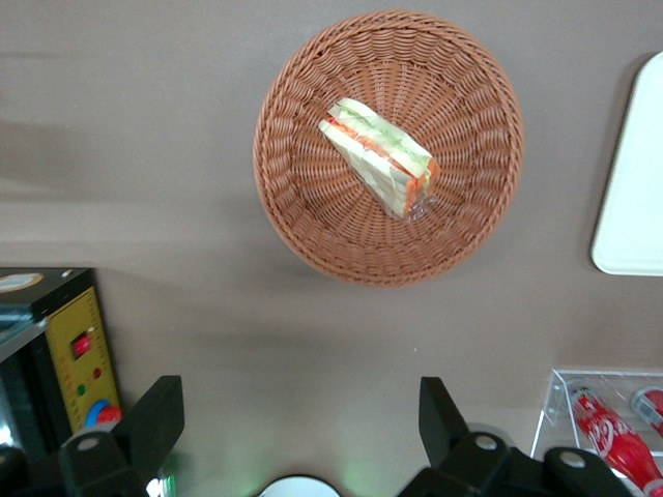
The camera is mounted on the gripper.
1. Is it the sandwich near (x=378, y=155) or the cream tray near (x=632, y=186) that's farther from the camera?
the cream tray
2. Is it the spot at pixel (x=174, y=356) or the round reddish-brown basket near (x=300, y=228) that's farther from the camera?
the spot at pixel (x=174, y=356)
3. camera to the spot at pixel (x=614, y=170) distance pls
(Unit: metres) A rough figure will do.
roughly 0.48 metres
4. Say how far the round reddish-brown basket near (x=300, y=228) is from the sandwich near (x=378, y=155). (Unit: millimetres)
roughly 140 millimetres
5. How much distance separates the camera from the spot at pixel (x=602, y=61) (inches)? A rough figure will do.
roughly 18 inches
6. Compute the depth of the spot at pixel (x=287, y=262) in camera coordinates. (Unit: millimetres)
roughly 537 millimetres
